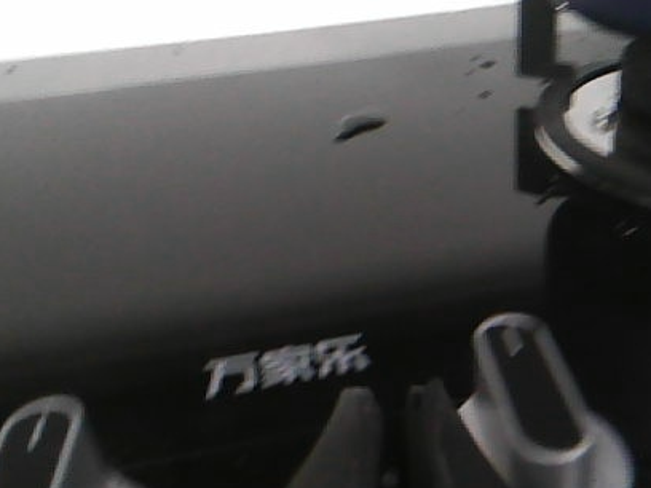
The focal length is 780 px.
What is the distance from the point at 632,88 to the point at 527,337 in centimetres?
19.2

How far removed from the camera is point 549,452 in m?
0.140

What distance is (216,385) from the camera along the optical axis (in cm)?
23.0

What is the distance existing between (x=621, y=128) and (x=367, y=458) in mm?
272

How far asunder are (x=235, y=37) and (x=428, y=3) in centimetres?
13.9

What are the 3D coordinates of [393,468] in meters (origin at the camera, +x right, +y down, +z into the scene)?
(0.008, 0.027, 0.096)

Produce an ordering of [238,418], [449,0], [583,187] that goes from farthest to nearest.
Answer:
[449,0], [583,187], [238,418]

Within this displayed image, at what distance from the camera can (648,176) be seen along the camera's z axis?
289 mm

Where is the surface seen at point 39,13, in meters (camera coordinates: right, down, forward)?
(-0.185, -0.150, 0.531)

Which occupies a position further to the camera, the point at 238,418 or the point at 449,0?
the point at 449,0

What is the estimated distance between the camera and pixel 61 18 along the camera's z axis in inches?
21.04

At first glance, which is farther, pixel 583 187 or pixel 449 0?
pixel 449 0

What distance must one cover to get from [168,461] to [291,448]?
31 mm

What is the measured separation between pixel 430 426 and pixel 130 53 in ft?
1.582

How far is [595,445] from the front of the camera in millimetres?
144

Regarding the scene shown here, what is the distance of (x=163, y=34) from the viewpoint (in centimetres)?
54.7

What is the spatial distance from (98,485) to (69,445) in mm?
13

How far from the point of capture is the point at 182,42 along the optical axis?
1.785ft

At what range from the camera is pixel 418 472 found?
0.085 m

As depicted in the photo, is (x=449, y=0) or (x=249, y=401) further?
(x=449, y=0)

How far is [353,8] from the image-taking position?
1.809 ft

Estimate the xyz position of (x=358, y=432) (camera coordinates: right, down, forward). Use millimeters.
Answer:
(4, 22, 93)

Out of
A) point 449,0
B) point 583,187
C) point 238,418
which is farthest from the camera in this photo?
point 449,0
